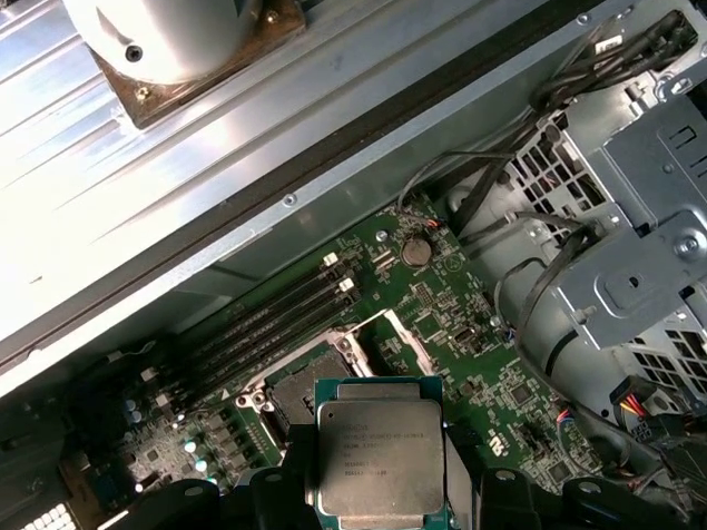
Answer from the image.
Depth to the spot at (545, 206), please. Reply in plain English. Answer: It's 0.308 meters away.
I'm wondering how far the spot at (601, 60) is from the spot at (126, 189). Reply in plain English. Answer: Around 0.323 meters, point to point.
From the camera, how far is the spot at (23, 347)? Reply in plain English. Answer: Depth: 0.167 meters.
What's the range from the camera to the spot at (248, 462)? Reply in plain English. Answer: 0.303 meters or so.
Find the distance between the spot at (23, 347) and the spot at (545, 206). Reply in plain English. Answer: Best guess: 0.305 meters.
